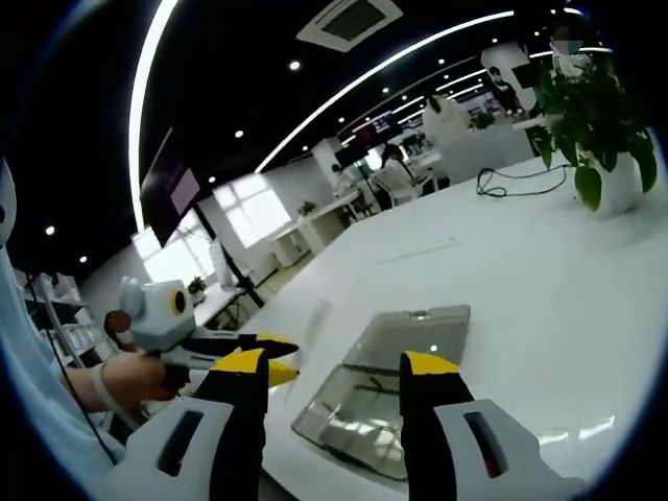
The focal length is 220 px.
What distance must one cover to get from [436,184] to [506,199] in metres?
1.70

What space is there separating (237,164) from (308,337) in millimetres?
5359

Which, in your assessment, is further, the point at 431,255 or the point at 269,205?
the point at 269,205

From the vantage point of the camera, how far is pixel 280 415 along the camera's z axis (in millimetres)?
284

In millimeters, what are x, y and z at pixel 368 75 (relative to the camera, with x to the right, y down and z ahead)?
(639, -3350, 3086)

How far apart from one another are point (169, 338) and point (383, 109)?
20.915 feet

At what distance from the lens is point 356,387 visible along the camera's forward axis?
0.28 metres

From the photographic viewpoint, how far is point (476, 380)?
0.18 meters

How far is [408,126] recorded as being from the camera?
16.467 feet

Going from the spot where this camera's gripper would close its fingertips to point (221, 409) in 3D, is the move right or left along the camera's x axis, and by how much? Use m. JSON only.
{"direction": "left", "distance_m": 0.042}

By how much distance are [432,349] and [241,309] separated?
3.14 metres

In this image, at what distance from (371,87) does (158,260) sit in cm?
599.6

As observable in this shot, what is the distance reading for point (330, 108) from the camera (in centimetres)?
427.4

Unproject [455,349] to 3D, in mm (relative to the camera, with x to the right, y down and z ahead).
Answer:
(141, 110, 214)

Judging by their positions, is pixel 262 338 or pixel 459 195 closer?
pixel 262 338

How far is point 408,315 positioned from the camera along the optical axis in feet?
1.04

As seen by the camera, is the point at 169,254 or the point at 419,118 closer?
the point at 169,254

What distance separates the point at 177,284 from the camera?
18.8cm

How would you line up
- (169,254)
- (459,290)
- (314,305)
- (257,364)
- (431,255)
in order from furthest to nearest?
(169,254) → (314,305) → (431,255) → (459,290) → (257,364)

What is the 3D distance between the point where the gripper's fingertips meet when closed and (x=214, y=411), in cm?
8.6

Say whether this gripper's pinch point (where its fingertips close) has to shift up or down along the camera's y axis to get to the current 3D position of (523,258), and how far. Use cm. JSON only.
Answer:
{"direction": "up", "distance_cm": 5.6}

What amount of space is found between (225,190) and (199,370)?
564.2 centimetres

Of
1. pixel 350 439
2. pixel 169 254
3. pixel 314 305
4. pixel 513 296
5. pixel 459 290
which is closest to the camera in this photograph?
pixel 350 439

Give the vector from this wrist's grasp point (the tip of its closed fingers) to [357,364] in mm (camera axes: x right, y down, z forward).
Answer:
(27, 90, 151)

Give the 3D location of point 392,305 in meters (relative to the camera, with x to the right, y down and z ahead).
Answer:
(0.114, 0.099, 0.416)

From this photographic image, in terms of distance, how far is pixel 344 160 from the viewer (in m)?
3.69

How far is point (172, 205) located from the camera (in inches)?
31.08
